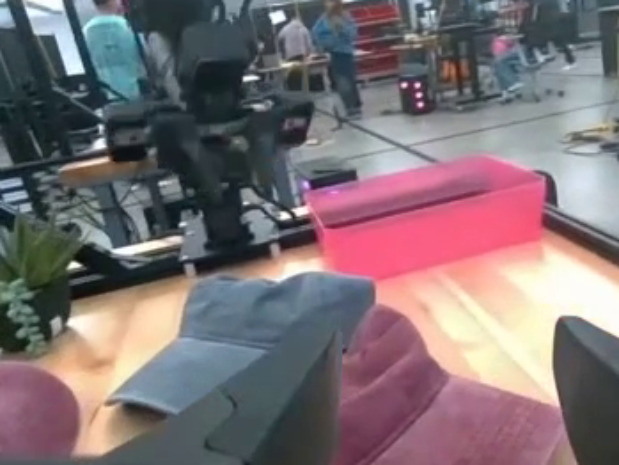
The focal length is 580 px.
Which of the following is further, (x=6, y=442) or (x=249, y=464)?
(x=6, y=442)

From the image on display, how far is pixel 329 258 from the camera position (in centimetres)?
62.3

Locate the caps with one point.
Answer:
(444, 414)

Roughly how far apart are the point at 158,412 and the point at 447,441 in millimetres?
248

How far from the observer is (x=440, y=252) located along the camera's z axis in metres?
0.598

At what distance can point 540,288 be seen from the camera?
0.507m

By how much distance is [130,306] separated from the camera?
2.231ft

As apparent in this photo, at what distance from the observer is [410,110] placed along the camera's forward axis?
4663mm

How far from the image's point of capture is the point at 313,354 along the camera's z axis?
88 mm

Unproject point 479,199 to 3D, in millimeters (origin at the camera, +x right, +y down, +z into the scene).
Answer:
(177, -34, 584)

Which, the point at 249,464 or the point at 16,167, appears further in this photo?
the point at 16,167

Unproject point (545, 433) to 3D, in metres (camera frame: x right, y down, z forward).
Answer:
(0.122, 0.104, 0.281)

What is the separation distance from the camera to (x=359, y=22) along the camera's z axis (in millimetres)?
4447

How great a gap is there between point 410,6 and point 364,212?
415.7cm

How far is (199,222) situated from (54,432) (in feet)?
1.425

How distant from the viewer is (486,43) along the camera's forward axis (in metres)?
4.508

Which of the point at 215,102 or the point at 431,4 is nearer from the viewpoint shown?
the point at 215,102

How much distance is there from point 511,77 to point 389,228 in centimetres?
444.3
